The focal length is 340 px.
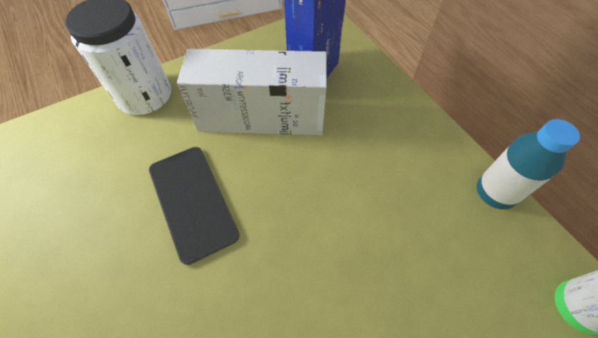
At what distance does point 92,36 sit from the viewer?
376mm

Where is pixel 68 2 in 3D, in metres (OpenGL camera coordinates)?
(-1.318, 0.954, -1.949)

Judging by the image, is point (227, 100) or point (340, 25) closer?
point (227, 100)

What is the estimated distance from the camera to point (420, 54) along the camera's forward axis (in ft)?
5.601

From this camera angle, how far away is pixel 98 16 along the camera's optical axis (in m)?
0.391

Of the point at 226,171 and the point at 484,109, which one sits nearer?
the point at 226,171

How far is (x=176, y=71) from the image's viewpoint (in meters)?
0.538

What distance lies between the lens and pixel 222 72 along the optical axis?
1.328ft

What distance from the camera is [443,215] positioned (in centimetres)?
41.2

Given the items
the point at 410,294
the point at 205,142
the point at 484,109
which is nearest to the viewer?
the point at 410,294

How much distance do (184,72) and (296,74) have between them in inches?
5.24

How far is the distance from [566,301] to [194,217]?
405mm

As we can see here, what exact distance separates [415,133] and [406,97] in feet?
0.211

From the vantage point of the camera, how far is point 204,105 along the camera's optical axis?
42.9 centimetres

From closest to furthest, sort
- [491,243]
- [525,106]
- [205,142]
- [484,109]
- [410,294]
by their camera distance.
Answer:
[410,294], [491,243], [205,142], [525,106], [484,109]

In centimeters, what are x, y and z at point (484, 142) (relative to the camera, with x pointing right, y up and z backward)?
(48.4, 6.9, -89.4)

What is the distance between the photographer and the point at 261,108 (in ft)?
1.404

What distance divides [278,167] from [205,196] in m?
0.099

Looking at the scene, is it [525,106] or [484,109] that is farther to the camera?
[484,109]

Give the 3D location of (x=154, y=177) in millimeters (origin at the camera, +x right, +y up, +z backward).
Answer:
(-184, -11, -432)

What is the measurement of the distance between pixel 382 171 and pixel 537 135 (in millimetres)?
170

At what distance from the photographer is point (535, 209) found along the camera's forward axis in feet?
1.361

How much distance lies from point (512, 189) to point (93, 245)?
479 millimetres
